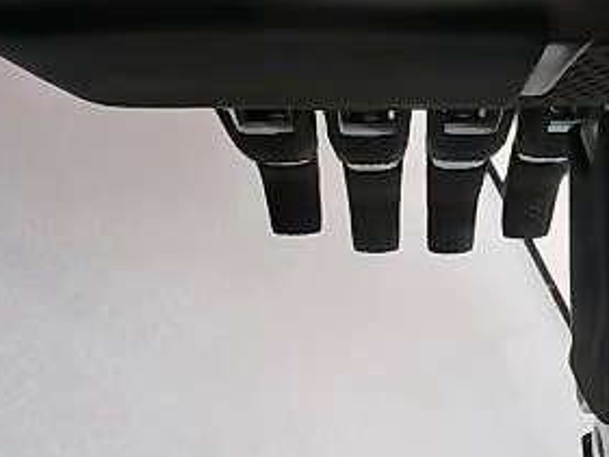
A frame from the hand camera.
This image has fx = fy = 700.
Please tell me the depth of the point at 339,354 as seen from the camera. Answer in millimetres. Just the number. 1145
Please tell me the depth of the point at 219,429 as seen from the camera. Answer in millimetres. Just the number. 943
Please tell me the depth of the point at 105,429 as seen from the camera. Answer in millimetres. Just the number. 855
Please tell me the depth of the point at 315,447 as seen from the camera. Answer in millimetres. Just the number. 1018
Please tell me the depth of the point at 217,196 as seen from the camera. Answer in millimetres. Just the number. 1152
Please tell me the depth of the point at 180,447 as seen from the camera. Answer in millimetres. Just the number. 897
